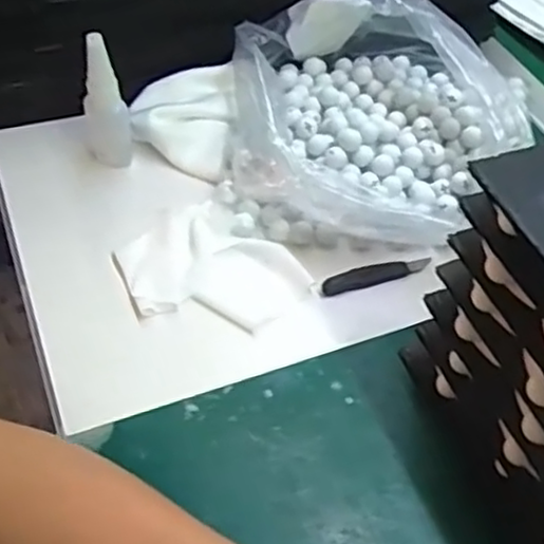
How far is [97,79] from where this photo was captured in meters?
0.51

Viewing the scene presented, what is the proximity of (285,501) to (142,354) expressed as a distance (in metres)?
0.26

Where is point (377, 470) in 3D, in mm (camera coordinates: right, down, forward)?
(61, 114, 427)

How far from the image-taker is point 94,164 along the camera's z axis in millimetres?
569

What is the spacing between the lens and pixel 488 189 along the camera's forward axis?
34.8cm

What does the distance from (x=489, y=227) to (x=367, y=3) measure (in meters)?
0.29

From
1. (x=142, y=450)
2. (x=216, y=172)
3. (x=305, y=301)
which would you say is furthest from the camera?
(x=216, y=172)

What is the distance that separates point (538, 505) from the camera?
401 millimetres

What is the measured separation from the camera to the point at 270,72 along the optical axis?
596 millimetres

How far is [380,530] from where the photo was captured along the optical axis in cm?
40.2

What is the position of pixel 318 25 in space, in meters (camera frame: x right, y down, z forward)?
(0.037, -0.198, 0.595)

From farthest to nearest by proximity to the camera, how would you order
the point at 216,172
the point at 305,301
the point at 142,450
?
the point at 216,172, the point at 305,301, the point at 142,450

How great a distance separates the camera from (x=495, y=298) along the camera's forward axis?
37.5cm

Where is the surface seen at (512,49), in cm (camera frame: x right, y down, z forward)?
(23.0, -21.3, 70.3)

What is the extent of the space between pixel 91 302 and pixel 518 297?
367 mm

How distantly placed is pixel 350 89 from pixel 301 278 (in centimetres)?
19.5

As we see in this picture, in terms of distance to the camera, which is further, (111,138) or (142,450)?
(111,138)

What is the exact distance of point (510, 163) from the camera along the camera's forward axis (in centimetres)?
35.7

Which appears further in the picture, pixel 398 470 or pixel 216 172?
pixel 216 172

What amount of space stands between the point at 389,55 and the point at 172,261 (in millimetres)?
279

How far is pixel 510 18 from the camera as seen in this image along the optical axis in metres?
0.70

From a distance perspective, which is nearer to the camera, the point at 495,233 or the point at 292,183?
the point at 495,233

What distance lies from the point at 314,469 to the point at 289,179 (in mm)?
193
